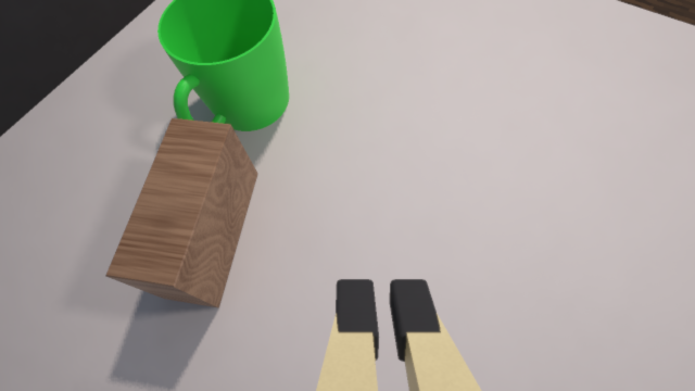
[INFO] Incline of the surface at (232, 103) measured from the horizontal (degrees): 85 deg
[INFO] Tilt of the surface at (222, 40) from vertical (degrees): 6 deg
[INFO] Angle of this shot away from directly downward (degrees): 25 deg
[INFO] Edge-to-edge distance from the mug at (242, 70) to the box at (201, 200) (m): 0.007 meters
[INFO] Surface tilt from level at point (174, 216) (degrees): 0 deg
